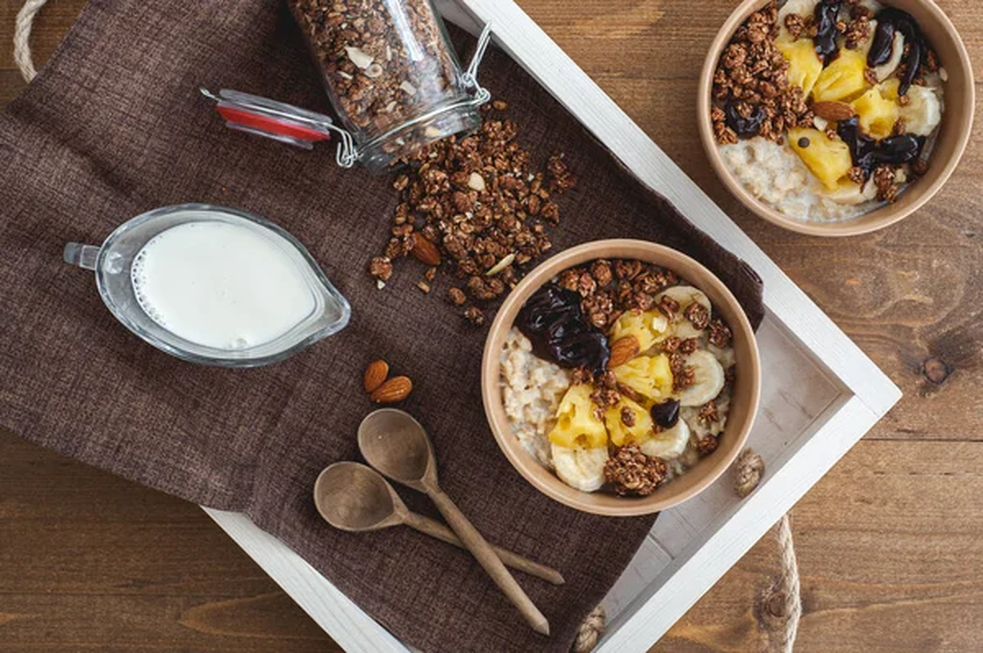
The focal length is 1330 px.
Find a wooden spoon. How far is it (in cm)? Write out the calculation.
Location: (387, 509)
Opposite edges: (315, 483), (561, 578)
Size in pixels = sqrt((561 - 315)^2 + (578 - 483)^2) = 264 px
Real size: about 14.9 cm
Distance from the camera = focal length * real size / size in pixels = 1330 * 14.9 / 264 = 75.1 cm
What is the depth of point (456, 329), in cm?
75.9
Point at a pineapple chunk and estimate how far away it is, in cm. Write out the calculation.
Location: (823, 156)
Opposite edges: (788, 130), (844, 175)
Size in pixels = sqrt((844 - 788)^2 + (175 - 130)^2) = 72 px
Real size: about 4.0 cm
Distance from the camera = focal length * real size / size in pixels = 1330 * 4.0 / 72 = 73.9 cm
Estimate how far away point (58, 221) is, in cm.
73.9
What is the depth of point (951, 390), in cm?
80.8
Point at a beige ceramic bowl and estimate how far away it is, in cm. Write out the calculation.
Location: (738, 401)
Opposite edges: (482, 391), (757, 372)
Size in pixels = sqrt((757 - 482)^2 + (391 - 372)^2) = 276 px
Real size: about 14.9 cm
Distance from the camera = focal length * real size / size in pixels = 1330 * 14.9 / 276 = 71.8 cm
